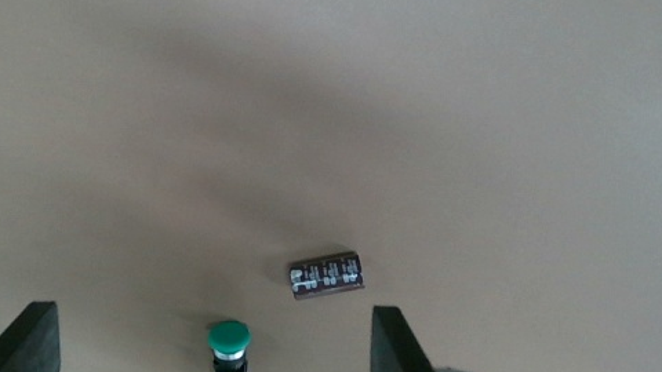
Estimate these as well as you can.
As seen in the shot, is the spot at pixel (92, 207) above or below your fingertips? above
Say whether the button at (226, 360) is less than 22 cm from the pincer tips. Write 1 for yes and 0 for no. 0
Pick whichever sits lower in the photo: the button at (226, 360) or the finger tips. the button at (226, 360)
